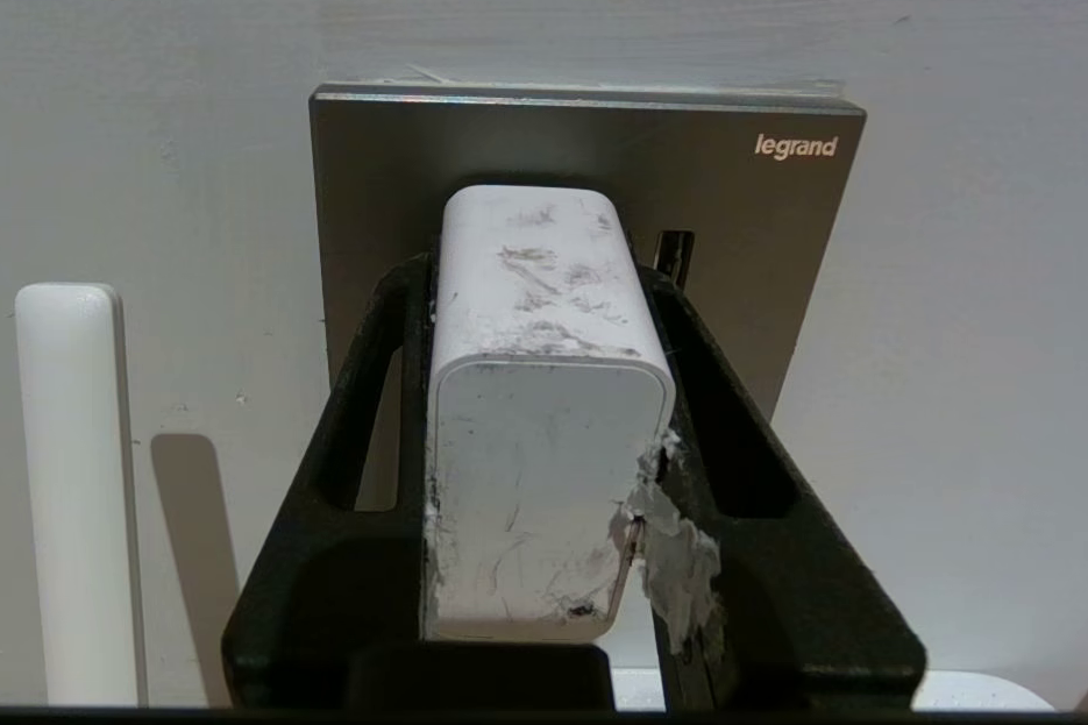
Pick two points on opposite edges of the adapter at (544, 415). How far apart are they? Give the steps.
Physical size ~ 2.9 cm
Edge pixels: (427, 410), (669, 421)
Apparent size = sqrt((669 - 427)**2 + (421 - 410)**2) = 242 px
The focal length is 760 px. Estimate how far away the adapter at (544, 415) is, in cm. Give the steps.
Distance from the camera = focal length * physical size / apparent size = 760 * 2.9 / 242 = 9.1 cm
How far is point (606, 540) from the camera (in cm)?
10.0
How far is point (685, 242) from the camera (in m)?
0.125
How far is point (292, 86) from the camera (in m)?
0.122
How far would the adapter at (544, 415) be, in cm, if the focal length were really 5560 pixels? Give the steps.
Distance from the camera = focal length * physical size / apparent size = 5560 * 2.9 / 242 = 66.6 cm
